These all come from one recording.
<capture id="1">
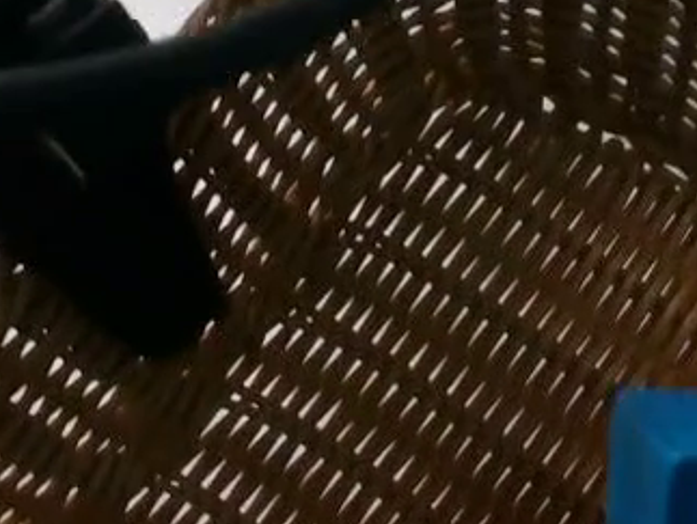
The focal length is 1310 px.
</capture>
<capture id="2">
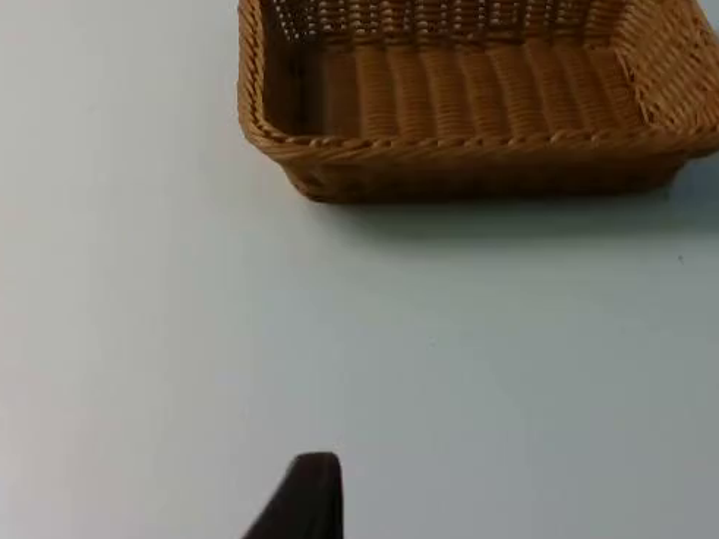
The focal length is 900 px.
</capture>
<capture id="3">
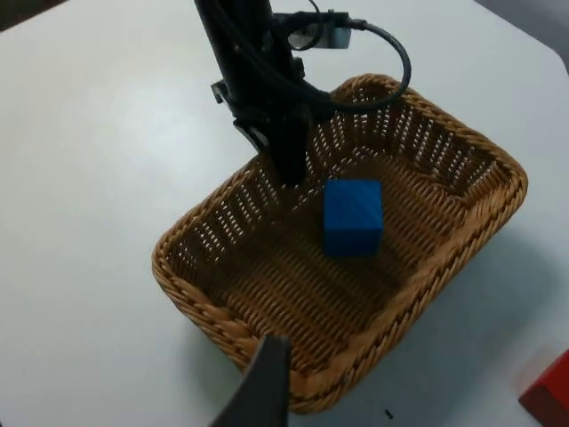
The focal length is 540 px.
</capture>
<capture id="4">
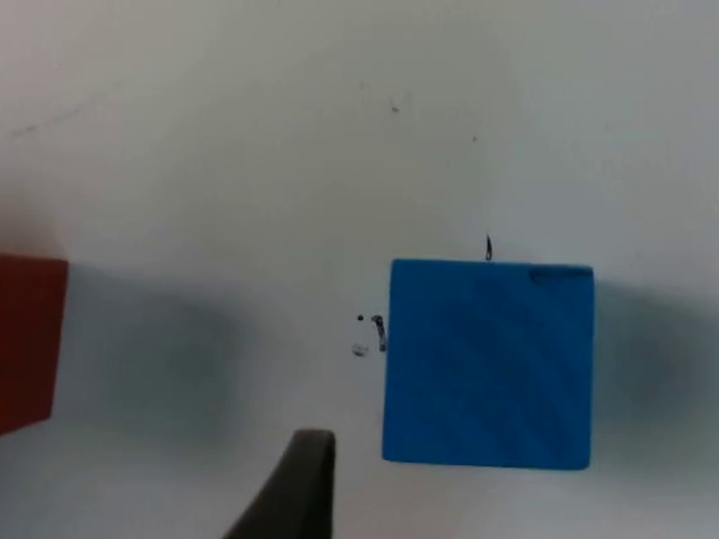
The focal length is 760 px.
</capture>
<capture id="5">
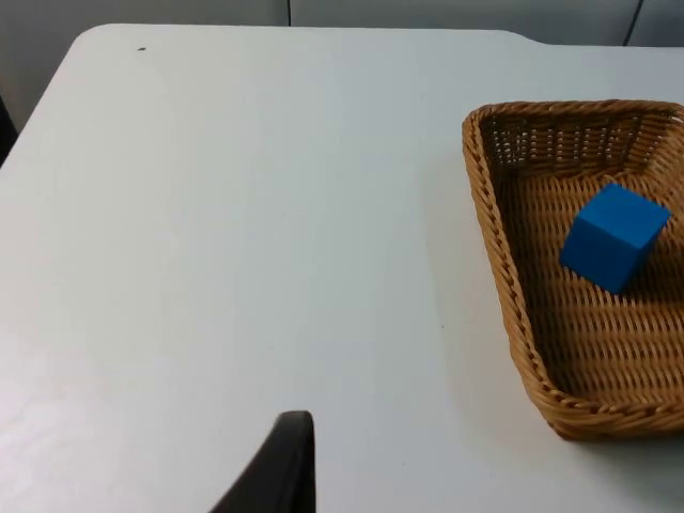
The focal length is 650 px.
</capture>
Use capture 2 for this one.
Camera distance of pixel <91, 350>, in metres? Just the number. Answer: 0.48
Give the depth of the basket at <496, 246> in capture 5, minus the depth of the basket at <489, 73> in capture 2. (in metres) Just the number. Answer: -0.18
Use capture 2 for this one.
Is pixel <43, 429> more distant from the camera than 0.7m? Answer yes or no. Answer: no
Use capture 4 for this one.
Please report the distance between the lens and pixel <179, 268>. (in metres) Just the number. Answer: 0.24
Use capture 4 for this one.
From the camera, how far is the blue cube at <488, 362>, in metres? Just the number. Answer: 0.18
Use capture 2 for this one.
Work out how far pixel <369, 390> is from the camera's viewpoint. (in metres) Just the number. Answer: 0.47
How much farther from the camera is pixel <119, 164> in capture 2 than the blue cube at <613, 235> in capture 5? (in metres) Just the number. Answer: 0.11
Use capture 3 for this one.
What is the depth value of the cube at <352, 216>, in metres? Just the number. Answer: 0.47
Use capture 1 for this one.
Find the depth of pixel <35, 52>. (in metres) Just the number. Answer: 0.21
